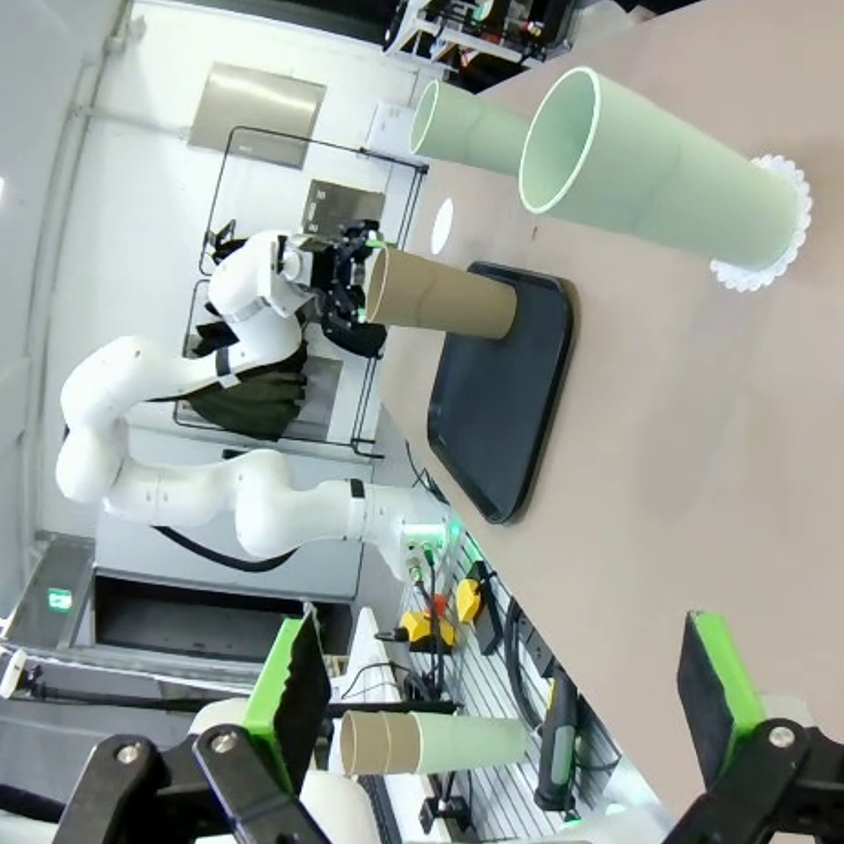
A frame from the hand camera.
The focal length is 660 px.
(1) Suppose the mint cup at pixel column 614, row 163 stays put and the tan cup at pixel column 415, row 291 is blown away from it. Would the tan cup at pixel column 415, row 291 drift to the right in the photo?
Solution: No
(2) Does reaching the tan cup at pixel column 415, row 291 with the camera take a longer move than reaching the mint cup at pixel column 614, row 163?
Solution: Yes
(3) A tool is carried from the tan cup at pixel column 415, row 291 straight over to the mint cup at pixel column 614, row 163. Does it head left or right in the picture?
Solution: Right
